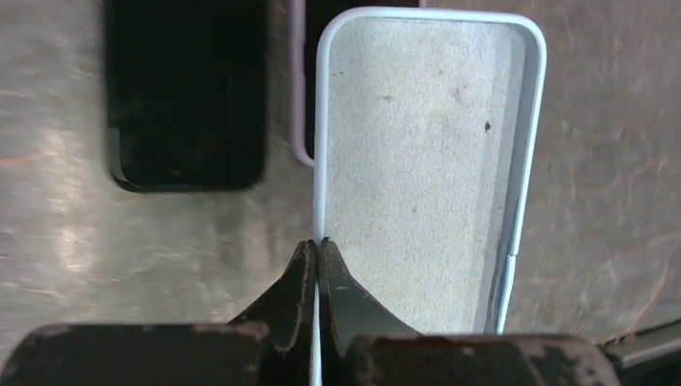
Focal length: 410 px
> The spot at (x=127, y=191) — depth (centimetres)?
About 19.2cm from the camera.
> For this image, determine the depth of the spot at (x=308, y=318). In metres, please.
I'd estimate 0.083m.
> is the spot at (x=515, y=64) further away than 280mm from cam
No
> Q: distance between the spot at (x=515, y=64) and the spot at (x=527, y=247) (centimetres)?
They're about 20.4cm apart.
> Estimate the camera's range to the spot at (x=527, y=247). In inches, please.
Approximately 12.3in.
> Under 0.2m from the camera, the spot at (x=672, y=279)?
No
